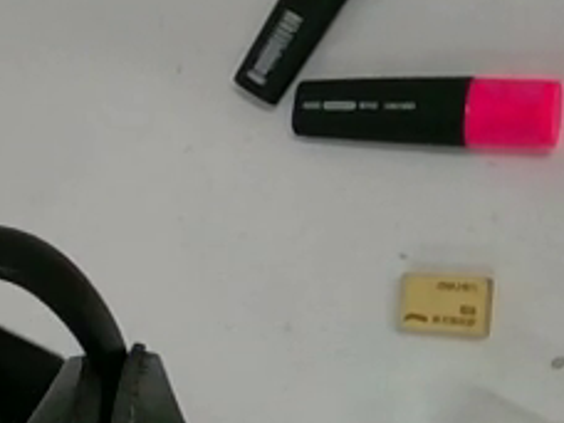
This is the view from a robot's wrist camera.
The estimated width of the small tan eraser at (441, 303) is 22 mm.
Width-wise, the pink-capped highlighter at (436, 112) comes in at 25 mm.
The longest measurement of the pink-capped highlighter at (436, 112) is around 105 mm.
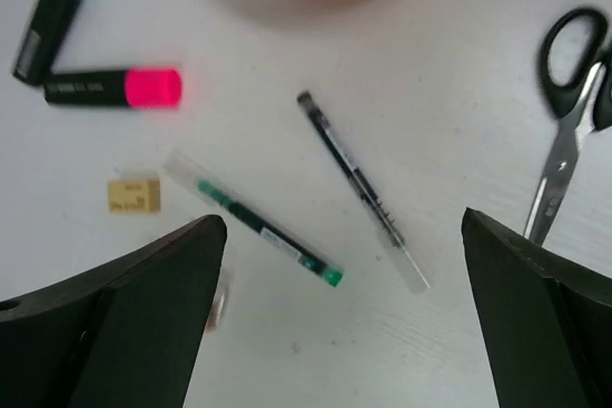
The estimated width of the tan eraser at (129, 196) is 22 mm.
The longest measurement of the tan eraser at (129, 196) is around 35 mm.
